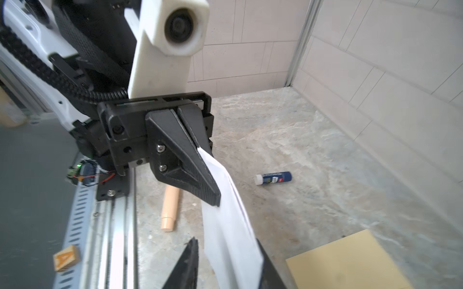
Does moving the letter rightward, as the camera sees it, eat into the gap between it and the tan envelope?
Yes

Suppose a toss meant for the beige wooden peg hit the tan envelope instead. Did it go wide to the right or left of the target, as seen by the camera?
Right

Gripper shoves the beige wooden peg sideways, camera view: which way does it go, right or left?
Left

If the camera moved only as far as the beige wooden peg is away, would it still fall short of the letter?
No

